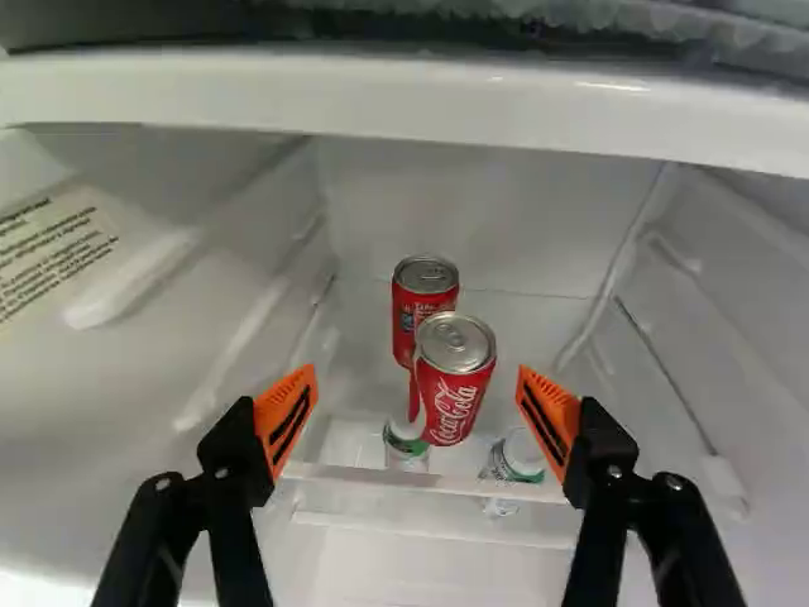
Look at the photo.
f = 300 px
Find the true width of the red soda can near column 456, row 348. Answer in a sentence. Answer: The true width of the red soda can near column 456, row 348 is 49 millimetres.
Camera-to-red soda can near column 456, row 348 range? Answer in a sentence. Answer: The range from the camera to the red soda can near column 456, row 348 is 196 millimetres.
